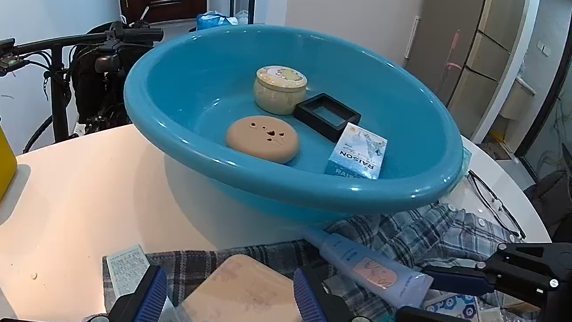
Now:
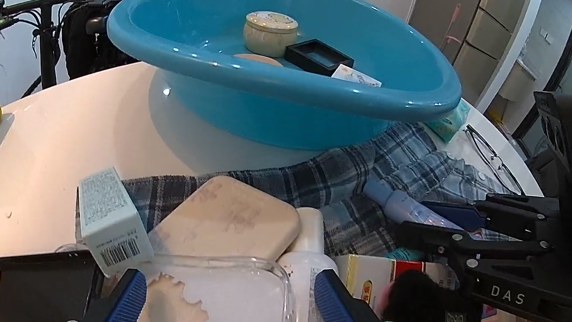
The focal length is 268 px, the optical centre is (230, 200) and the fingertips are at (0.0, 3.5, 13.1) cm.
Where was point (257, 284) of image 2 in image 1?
out of view
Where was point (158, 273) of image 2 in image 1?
out of view
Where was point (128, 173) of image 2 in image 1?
[150, 244]
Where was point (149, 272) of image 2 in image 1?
out of view
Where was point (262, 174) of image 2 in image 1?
[276, 248]
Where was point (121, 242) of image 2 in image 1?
out of view
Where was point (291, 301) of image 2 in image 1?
out of view
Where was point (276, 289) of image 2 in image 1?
out of view
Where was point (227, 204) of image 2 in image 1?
[247, 286]
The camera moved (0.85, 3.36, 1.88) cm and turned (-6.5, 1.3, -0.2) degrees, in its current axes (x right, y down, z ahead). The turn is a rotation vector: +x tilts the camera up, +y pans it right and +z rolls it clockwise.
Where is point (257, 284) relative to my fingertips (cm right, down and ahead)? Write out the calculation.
Same point in image 1: out of view, so can't triangulate
Estimated depth ≈ 11.8 cm
Right of the camera = (x - centre x) · depth / focal length = (257 - 230) · 11.8 / 268 = 1.2 cm
Down from the camera = (y - centre y) · depth / focal length = (284 - 200) · 11.8 / 268 = 3.7 cm
Offset = (right, down, depth) - fingertips = (1.2, 3.7, 11.8) - (0.0, 3.5, 13.1) = (1.2, 0.2, -1.3) cm
Between the fingers? yes
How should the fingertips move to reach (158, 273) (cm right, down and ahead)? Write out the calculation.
Same point in image 1: out of view, so can't triangulate
Estimated depth ≈ 13.1 cm
Right of the camera ≈ -3.7 cm
Down from the camera ≈ 3.7 cm
Offset = (right, down, depth) - fingertips = (-3.7, 3.7, 13.1) - (0.0, 3.5, 13.1) = (-3.7, 0.2, 0.0) cm
Between the fingers? maybe
